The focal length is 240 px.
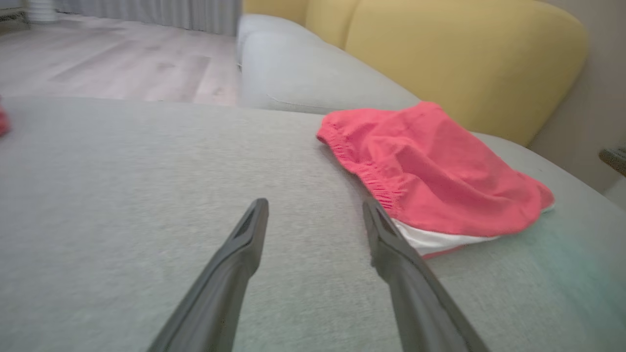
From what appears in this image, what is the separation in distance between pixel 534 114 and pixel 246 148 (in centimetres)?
87.4

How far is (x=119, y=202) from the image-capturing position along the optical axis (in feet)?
0.575

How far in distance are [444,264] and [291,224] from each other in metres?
0.128

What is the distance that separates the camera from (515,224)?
0.221m

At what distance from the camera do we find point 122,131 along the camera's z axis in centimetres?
25.0

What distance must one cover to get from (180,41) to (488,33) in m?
2.617

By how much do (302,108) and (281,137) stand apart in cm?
29.2

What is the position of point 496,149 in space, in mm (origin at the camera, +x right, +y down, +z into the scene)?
(351, -72, 449)

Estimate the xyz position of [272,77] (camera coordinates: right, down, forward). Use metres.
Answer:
(-0.111, -0.293, 0.640)

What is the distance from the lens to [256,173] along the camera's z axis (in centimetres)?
23.1

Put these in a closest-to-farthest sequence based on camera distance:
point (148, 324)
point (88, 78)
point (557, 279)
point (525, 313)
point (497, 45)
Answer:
1. point (148, 324)
2. point (525, 313)
3. point (557, 279)
4. point (497, 45)
5. point (88, 78)

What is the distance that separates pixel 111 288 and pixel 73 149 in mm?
165

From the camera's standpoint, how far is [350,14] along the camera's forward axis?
143.8 cm

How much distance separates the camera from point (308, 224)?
0.193 meters

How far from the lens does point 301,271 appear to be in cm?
16.3

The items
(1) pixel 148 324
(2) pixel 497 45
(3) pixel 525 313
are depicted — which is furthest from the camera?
(2) pixel 497 45

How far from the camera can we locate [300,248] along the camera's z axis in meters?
0.175

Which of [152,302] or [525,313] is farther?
[525,313]

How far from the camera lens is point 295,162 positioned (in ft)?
0.840

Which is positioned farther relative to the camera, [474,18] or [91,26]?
[91,26]

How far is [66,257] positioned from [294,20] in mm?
2813

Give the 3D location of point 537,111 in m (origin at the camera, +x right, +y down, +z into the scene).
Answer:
(0.675, -0.226, 0.691)

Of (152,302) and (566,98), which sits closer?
(152,302)
